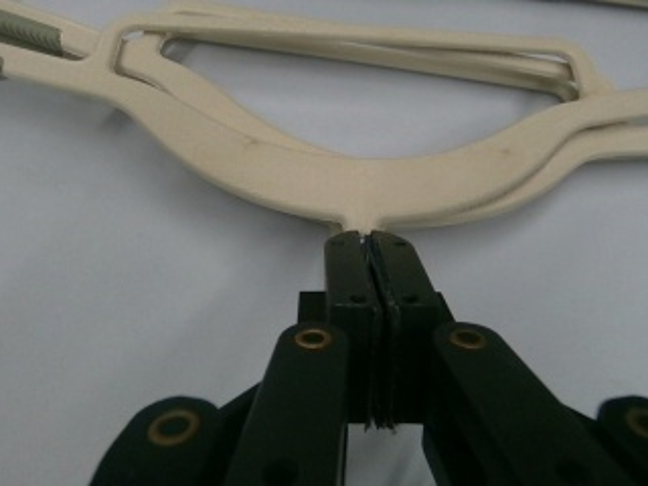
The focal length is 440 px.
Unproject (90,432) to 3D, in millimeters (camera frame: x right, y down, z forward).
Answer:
(-56, 45, 104)

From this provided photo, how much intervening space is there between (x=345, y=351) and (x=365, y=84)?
11.0cm

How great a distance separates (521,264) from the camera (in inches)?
5.10

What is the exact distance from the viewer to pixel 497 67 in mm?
151

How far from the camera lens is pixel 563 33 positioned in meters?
0.169

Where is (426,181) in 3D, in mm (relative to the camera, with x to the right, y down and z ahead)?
(24, -15, 105)

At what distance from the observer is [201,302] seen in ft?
0.387

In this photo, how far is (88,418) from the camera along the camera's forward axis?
105 mm

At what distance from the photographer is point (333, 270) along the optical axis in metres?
0.087

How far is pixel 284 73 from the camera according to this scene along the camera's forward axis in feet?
0.493

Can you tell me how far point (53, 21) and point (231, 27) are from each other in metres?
0.052

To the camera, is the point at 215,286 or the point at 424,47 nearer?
the point at 215,286

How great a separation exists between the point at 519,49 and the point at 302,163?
96mm

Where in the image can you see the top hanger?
(337, 173)

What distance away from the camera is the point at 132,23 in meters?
0.131

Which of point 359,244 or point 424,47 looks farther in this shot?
point 424,47

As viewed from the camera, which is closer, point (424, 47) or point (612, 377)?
point (612, 377)
